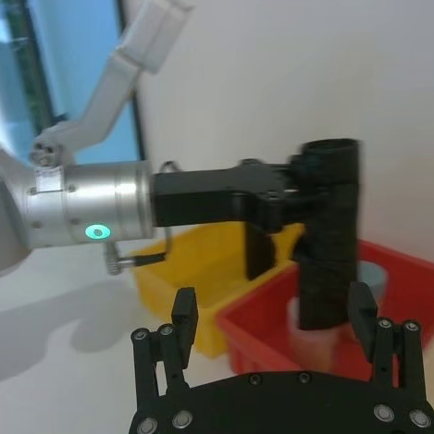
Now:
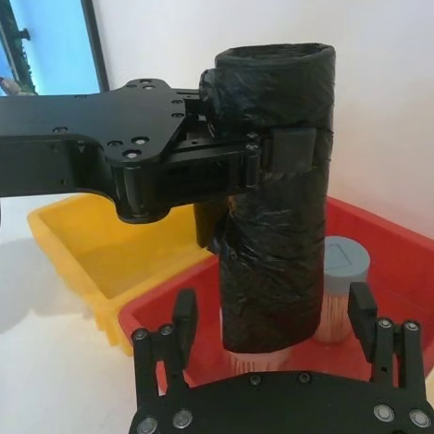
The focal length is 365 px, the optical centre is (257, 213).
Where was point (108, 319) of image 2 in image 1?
[202, 324]
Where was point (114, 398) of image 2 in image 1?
hidden
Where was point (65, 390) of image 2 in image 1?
hidden
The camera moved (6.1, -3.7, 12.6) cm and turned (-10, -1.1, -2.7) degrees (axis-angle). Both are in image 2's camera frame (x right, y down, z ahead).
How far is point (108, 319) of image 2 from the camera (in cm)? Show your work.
Match in image 1: (202, 324)
Lens distortion: small
Corrected for the turn = (202, 324) rotated by (10, 1.1, 2.7) degrees = (207, 255)
Disparity in x = 207 - 108 = 99 px
Pixels from centre = 207 - 257 = -50 px
Depth = (focal length * move right - pixels from centre * move ahead) / disparity = (365 * 6.1 - (-50) * 12.6) / 99 = (2226.5 - (-630)) / 99 = 2856.5 / 99 = 28.9 cm
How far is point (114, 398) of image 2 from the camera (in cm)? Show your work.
Match in image 1: hidden, so can't triangulate
Depth by eye ~ 28.9 cm
